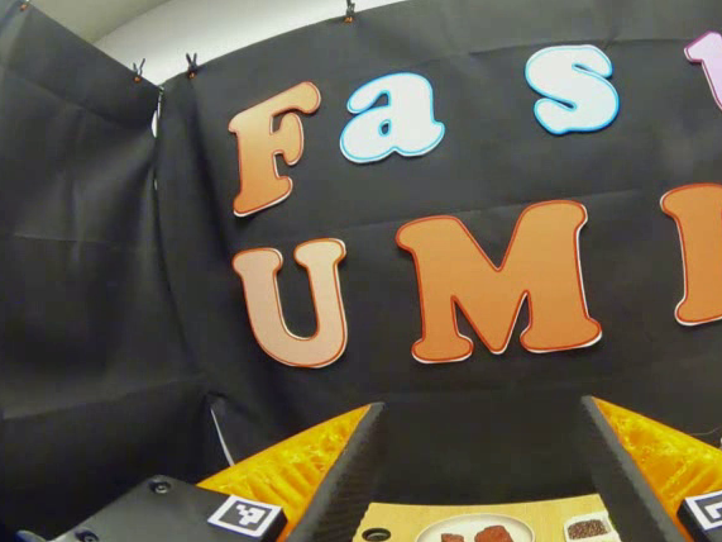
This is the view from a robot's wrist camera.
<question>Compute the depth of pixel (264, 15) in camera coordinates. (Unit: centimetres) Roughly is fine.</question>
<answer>113 centimetres</answer>
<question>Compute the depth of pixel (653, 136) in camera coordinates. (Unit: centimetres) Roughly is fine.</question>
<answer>58 centimetres</answer>
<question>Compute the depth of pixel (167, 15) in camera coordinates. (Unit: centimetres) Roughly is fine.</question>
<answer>127 centimetres</answer>
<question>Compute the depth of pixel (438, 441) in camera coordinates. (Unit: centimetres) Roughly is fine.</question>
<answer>76 centimetres</answer>
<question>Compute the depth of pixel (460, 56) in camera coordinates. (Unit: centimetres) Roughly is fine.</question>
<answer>78 centimetres</answer>
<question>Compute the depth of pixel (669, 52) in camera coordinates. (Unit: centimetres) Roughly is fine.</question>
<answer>55 centimetres</answer>
